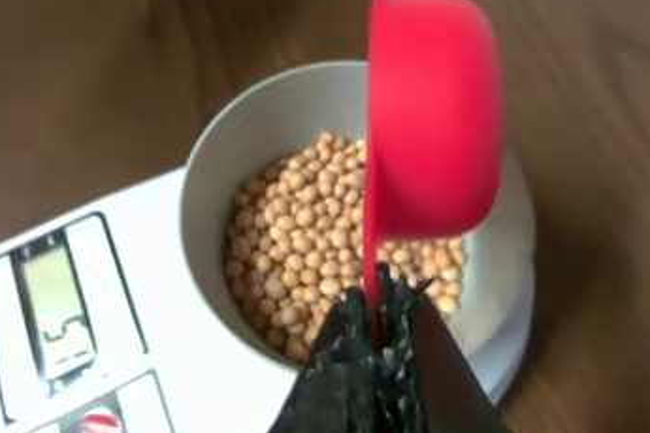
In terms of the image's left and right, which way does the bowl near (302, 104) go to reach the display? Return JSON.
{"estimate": "left"}
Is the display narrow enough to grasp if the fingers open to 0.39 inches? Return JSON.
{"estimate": false}
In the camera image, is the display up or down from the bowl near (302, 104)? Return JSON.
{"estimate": "down"}
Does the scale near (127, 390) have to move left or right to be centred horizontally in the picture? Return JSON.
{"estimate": "right"}
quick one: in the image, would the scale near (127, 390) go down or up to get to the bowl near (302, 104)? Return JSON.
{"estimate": "up"}
